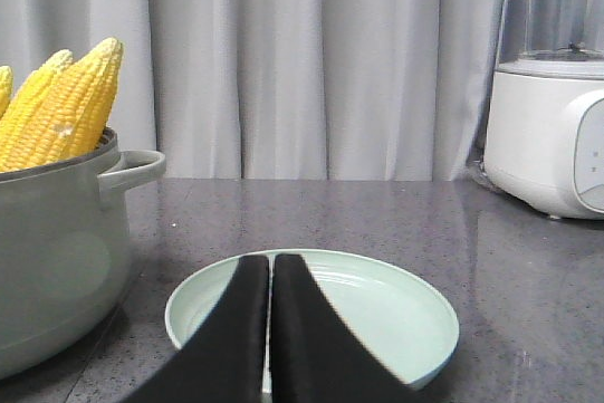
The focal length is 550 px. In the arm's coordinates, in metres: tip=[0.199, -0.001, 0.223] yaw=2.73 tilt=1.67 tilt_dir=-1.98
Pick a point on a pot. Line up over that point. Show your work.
Pot: pixel (22, 258)
Where the gripper would land: below the image
Offset right in the image ≈ -0.138 m
Offset up in the image ≈ 0.188 m
Image right, in the arm's axes = (cos(yaw), sin(yaw)) = (cos(2.73), sin(2.73)) = (-0.916, 0.400)
Image up, in the arm's axes = (-sin(yaw), cos(yaw)) = (-0.400, -0.916)
Move = offset right × image right + offset up × image up = -0.138 × (-0.916, 0.400) + 0.188 × (-0.400, -0.916) = (0.051, -0.227) m
Target = tip + move = (0.199, -0.001) + (0.051, -0.227) = (0.250, -0.228) m
Distance to move = √(0.051² + (-0.227)²) = 0.233 m
Lined up before moving (within 0.02 m)? 0.233 ≥ 0.02, so no
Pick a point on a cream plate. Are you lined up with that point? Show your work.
Cream plate: pixel (402, 319)
Where the gripper would land: below the image
Offset right in the image ≈ 0.105 m
Offset up in the image ≈ 0.248 m
Image right, in the arm's axes = (cos(yaw), sin(yaw)) = (cos(2.73), sin(2.73)) = (-0.916, 0.400)
Image up, in the arm's axes = (-sin(yaw), cos(yaw)) = (-0.400, -0.916)
Move = offset right × image right + offset up × image up = 0.105 × (-0.916, 0.400) + 0.248 × (-0.400, -0.916) = (-0.195, -0.185) m
Target = tip + move = (0.199, -0.001) + (-0.195, -0.185) = (0.004, -0.186) m
Distance to move = √((-0.195)² + (-0.185)²) = 0.269 m
Lined up (within 0.02 m)? 0.269 ≥ 0.02, so no
